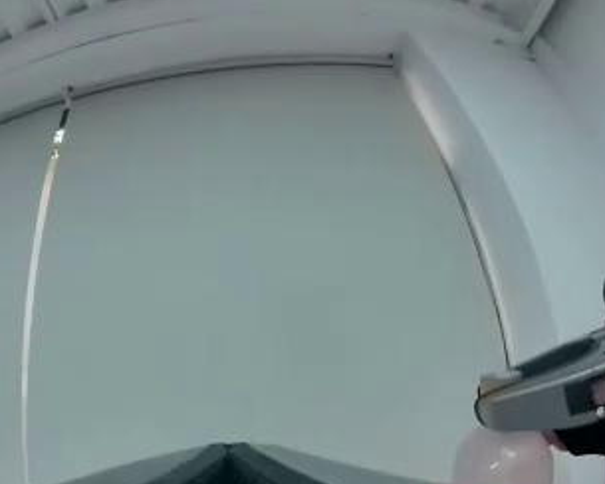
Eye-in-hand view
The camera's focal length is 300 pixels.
(1) Could you estimate how far point (x=42, y=127) is from the camera? Report lengths in mm. A rough figure will do. Digits only.
Solution: 1189
(2) Is point (x=38, y=254) nearer than 480 mm to the camera or not?
Solution: no
(3) What's the camera's distance to point (x=44, y=415)? Report lengths in mm. A rough figure will do. Digits only.
Solution: 643
(4) How far back from the lens is point (x=66, y=110)? Report lengths in mm. A rough figure will do. Digits only.
Solution: 1257
(5) Point (x=367, y=419) is how far from the camera? Report lengths in mm. A rough figure will do. Digits only.
Solution: 845
(6) Estimate the true distance between point (x=385, y=256) and point (x=38, y=254). Report lengths in mm. A rough figure will do. Digits only.
Solution: 1341
(7) Distance of point (x=385, y=256) from the lens? Report lengths in mm. A rough figure will do. Digits only.
Solution: 1106
